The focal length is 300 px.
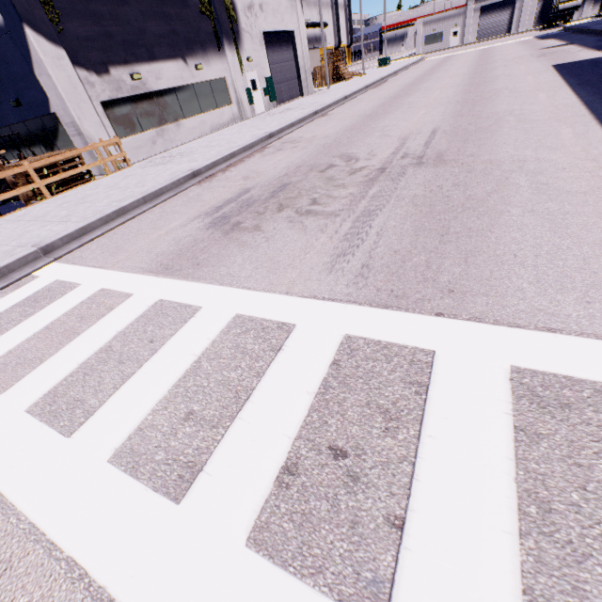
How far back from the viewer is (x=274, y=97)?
2308cm

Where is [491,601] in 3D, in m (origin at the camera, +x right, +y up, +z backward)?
(0.93, -1.47, -1.47)

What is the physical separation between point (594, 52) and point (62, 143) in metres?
27.0

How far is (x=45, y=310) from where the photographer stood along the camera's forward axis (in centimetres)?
468

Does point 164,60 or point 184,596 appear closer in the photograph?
point 184,596

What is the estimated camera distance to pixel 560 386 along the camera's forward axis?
2240mm

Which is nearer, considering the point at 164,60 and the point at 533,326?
the point at 533,326

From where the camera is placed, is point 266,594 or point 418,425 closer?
point 266,594

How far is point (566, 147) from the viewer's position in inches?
236

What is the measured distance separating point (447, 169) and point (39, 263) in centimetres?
864

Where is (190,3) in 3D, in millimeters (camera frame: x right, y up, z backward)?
(-5849, 15755, -15930)

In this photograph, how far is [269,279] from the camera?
417cm

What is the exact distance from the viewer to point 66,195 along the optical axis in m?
10.5

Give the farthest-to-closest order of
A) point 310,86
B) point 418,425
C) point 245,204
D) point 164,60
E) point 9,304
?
point 310,86
point 164,60
point 245,204
point 9,304
point 418,425

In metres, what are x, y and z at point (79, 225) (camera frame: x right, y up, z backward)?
(-5.21, 1.78, -7.09)

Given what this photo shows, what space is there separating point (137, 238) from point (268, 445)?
584cm

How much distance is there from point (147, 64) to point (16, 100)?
572 cm

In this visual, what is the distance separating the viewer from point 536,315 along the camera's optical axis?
9.20 feet

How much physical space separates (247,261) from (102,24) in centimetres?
1525

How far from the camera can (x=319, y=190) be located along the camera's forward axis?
6.73 metres

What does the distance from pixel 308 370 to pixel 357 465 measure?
932mm

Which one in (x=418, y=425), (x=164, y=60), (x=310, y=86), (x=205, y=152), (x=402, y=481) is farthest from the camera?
(x=310, y=86)

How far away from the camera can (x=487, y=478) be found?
187 cm
